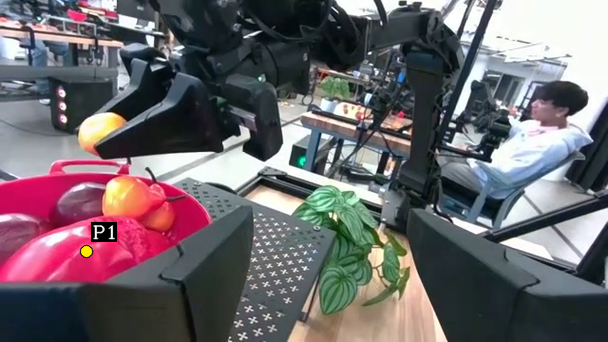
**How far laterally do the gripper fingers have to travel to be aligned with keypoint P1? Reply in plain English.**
Roughly 0.114 meters left.

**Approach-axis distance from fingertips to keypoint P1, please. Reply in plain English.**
Roughly 0.026 meters ahead of the tips.

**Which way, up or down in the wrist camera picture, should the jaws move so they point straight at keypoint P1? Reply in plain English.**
Move the hand down.

